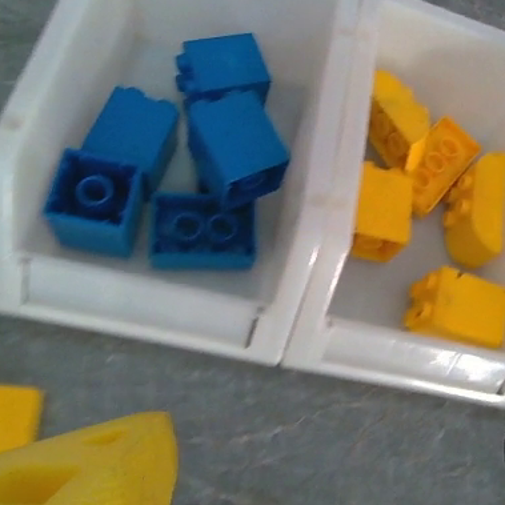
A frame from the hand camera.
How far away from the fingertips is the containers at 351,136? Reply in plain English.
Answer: The distance from the fingertips to the containers at 351,136 is 0.148 m.
